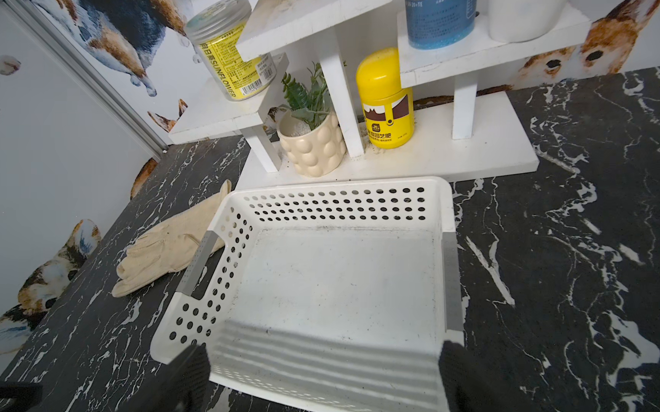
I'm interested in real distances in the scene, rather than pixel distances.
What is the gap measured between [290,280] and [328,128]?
211 millimetres

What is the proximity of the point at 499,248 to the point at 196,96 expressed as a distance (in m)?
0.472

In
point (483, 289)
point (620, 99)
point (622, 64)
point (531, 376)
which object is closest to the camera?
point (531, 376)

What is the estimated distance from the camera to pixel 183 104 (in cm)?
65.2

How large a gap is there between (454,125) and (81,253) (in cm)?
83.1

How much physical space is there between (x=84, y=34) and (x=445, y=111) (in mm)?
777

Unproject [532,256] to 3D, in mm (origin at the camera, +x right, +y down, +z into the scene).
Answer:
(217, 50, 277)

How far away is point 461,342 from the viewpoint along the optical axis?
18.1cm

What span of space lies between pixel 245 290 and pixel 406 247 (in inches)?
9.05

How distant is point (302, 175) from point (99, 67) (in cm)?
61.0

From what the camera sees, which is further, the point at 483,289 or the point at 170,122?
the point at 170,122

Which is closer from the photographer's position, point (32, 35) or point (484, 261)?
point (484, 261)

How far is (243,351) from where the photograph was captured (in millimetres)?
311

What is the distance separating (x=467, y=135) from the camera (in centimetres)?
37.3

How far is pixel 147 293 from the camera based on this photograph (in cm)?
42.6

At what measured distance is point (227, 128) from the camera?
338mm

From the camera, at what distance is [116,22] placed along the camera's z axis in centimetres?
52.9

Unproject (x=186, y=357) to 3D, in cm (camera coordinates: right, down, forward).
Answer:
(-4.7, 4.6, 8.2)

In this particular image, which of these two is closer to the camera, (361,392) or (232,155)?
(361,392)

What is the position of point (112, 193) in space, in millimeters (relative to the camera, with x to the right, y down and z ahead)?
(-578, -30, 669)

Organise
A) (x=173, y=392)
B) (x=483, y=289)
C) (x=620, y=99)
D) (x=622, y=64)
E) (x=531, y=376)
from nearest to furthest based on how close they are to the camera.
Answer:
(x=173, y=392) → (x=531, y=376) → (x=483, y=289) → (x=620, y=99) → (x=622, y=64)

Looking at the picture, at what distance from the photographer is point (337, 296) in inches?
12.41

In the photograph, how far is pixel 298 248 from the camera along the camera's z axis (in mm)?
377
